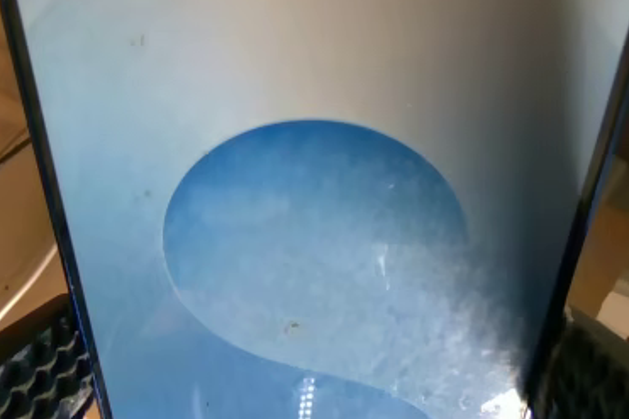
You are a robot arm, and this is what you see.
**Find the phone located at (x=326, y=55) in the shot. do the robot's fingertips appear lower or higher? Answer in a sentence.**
In the shot, the robot's fingertips appear lower than the phone located at (x=326, y=55).

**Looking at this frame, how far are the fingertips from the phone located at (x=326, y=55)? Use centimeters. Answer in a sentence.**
From the fingertips, the distance to the phone located at (x=326, y=55) comes to 5 centimeters.

